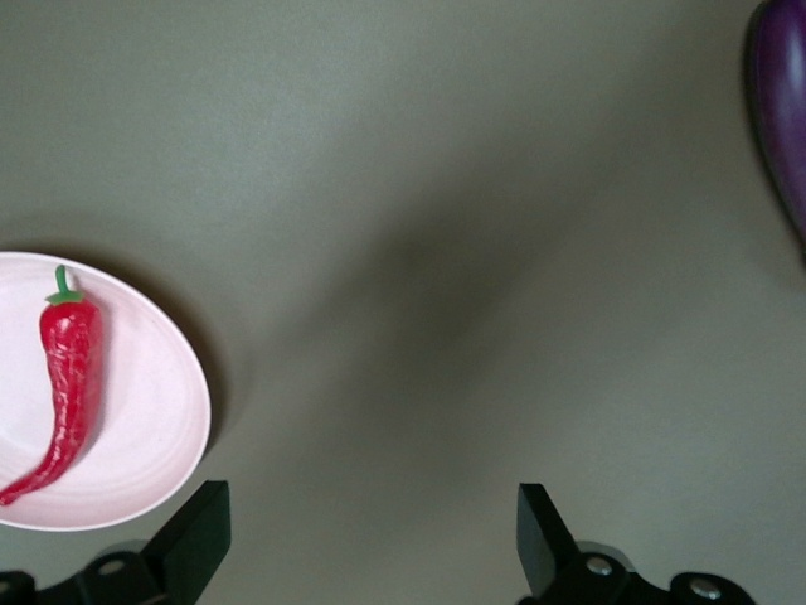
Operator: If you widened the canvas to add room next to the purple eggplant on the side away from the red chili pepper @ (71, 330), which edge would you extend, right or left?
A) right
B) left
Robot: A
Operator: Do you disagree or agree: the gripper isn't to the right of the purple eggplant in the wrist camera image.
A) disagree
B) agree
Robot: B
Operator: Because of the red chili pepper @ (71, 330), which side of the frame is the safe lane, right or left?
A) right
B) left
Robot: A
